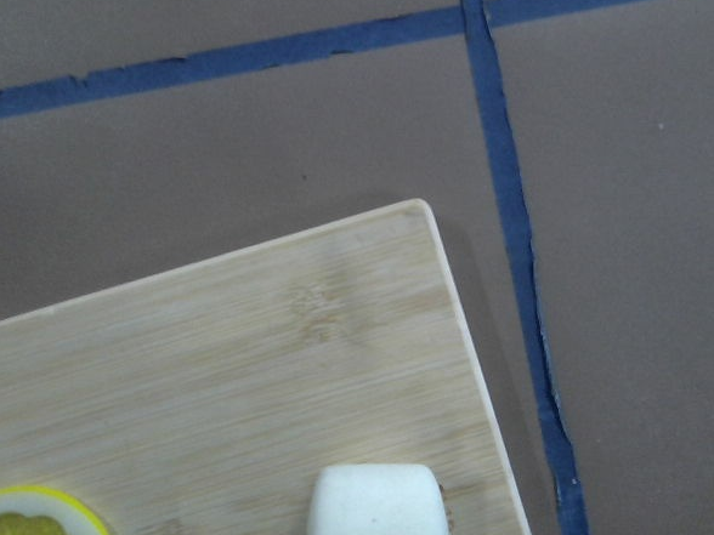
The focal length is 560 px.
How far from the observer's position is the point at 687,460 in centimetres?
18.5

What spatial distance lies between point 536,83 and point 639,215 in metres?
0.06

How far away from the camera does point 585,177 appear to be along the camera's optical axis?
0.19m

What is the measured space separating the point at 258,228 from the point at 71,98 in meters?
0.08

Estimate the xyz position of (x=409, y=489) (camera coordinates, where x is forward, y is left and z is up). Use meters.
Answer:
(0.150, -0.014, -0.059)

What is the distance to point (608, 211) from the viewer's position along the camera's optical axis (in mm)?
188

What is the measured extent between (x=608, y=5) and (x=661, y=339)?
114mm

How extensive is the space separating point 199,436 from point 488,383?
0.305 feet

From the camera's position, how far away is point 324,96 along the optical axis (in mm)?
190

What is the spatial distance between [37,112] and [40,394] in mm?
92

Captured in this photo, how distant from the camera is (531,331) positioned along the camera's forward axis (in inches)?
7.33

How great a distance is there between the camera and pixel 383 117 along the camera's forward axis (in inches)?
7.46

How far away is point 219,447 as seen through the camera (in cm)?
17.1

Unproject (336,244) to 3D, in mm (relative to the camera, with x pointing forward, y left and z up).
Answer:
(174, 6, 7)

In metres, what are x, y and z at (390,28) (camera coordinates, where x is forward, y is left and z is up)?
(0.190, -0.011, 0.080)

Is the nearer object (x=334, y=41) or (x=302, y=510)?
(x=302, y=510)

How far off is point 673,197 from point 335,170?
4.48 inches

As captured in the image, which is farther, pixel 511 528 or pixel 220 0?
pixel 220 0

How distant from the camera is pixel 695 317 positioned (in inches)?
7.35

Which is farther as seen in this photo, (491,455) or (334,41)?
(334,41)

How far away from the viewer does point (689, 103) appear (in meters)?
0.19
